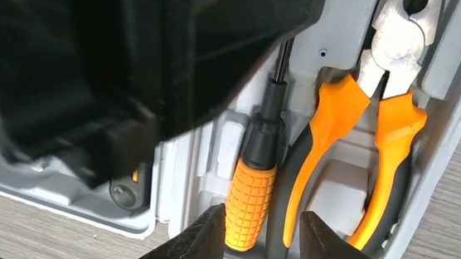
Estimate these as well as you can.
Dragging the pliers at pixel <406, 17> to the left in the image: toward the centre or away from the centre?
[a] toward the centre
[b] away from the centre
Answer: a
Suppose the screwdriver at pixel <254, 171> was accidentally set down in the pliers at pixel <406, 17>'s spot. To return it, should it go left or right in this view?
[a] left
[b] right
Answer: a
